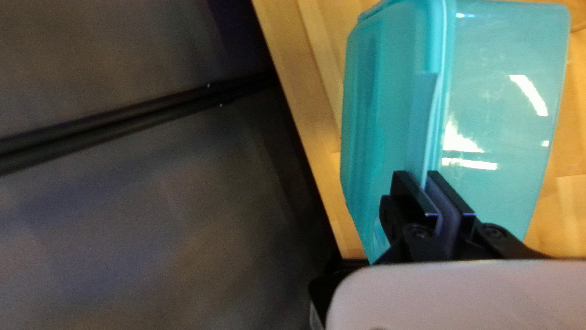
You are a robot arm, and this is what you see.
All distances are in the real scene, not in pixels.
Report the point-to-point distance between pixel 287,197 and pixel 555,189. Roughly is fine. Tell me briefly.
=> About 478 mm apart.
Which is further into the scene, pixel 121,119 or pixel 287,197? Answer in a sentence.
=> The farther one is pixel 287,197.
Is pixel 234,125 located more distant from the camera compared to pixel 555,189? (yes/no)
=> yes
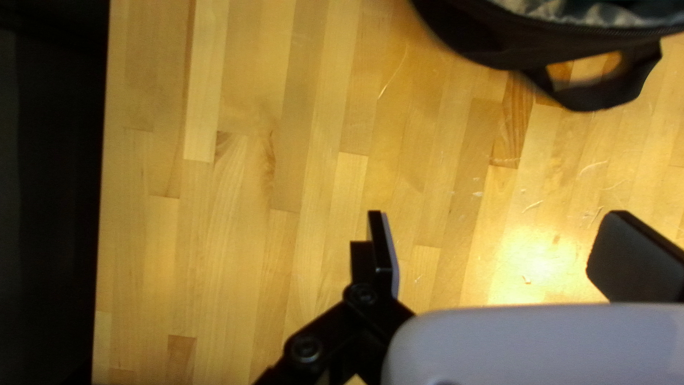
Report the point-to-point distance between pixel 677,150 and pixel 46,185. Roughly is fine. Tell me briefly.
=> About 701 mm apart.
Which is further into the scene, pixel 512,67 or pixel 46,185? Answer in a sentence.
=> The farther one is pixel 46,185.
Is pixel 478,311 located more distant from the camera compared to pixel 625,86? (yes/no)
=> no
